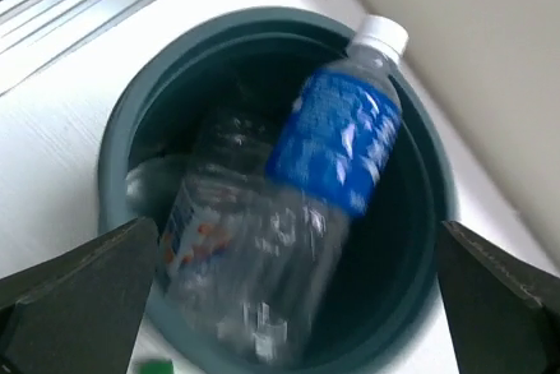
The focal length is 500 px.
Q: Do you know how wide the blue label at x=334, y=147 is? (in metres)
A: 0.06 metres, roughly.
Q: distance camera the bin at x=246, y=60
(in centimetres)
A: The depth is 33 centimetres.
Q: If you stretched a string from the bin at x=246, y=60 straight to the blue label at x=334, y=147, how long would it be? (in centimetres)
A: It's about 9 centimetres.
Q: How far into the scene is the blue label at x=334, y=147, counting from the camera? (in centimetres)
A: About 28 centimetres.
